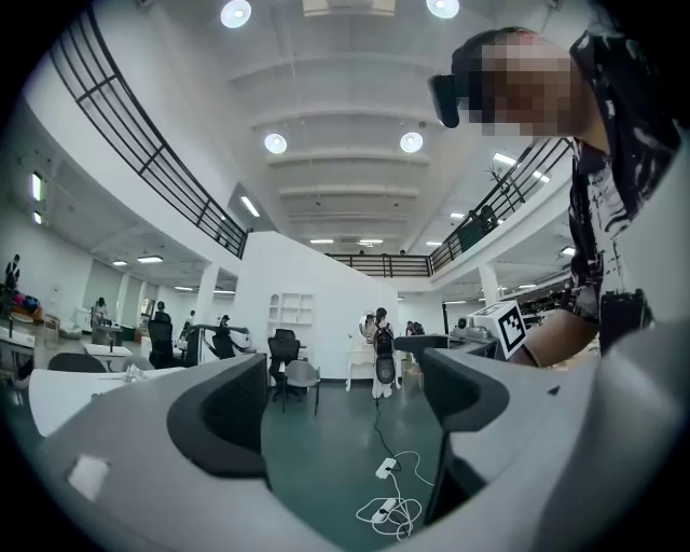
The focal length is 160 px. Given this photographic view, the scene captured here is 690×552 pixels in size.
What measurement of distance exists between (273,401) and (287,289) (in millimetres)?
2319

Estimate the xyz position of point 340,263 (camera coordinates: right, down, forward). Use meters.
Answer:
(-0.177, -0.268, 3.952)

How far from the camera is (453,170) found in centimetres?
365.2

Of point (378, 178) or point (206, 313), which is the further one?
point (378, 178)

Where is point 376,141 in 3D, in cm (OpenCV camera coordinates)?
(92.7, -420.9, 428.2)

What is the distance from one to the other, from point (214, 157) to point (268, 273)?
318.7cm

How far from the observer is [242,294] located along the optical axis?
141.23 inches

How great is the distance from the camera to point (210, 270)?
9.661ft

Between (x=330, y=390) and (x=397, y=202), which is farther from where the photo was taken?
(x=397, y=202)

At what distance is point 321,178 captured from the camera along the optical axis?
5.518 metres

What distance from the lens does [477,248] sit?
2946mm

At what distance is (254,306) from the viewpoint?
11.430 feet

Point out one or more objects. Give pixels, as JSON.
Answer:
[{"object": "white power strip", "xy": [386, 469]}]

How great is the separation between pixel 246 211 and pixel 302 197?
2.430 m

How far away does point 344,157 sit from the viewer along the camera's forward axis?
469.8 cm

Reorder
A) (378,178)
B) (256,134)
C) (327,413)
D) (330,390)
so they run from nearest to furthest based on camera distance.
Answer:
(327,413) → (330,390) → (256,134) → (378,178)

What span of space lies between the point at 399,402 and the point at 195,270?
5858 millimetres

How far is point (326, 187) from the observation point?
230.16 inches
